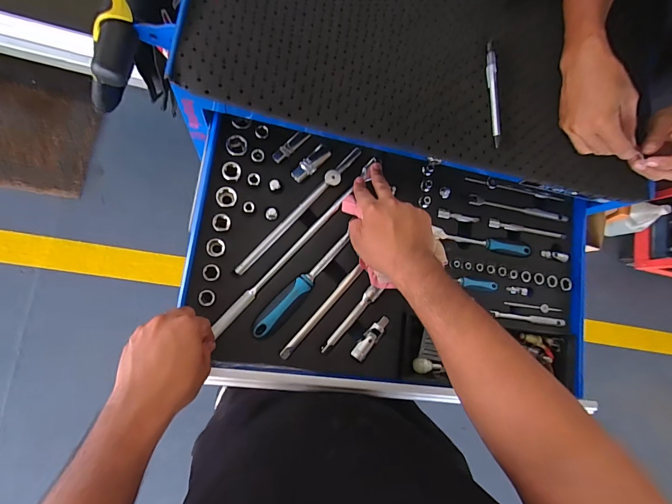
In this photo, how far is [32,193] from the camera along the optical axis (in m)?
1.231

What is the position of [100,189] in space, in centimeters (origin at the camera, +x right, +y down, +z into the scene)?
(-84.2, -22.5, 126.9)

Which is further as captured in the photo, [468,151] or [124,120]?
[124,120]

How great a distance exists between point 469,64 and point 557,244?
31.7cm

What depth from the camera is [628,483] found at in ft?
0.857

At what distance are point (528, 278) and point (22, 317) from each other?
4.908ft

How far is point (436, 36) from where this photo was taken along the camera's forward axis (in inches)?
18.65

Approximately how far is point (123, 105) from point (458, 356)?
54.51 inches

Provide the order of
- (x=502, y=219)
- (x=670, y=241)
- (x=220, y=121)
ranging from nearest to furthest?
(x=220, y=121) → (x=502, y=219) → (x=670, y=241)

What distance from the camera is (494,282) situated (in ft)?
1.761

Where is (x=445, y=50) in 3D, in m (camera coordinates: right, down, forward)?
(0.148, -0.270, 0.474)

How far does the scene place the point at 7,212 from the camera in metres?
1.213

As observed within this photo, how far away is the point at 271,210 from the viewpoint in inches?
18.67

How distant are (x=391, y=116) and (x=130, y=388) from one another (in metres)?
0.409

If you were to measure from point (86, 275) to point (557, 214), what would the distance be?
141.3 centimetres

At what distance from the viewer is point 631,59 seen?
23.01 inches

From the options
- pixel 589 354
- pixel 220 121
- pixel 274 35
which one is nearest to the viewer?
pixel 274 35

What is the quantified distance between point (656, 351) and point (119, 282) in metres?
2.648

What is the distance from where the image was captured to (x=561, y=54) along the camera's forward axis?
49.8 cm

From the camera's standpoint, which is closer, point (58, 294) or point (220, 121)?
point (220, 121)

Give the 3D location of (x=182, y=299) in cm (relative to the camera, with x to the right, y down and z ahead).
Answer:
(-18.6, 5.8, 43.1)

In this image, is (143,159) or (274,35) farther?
(143,159)

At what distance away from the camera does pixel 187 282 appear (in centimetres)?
43.4
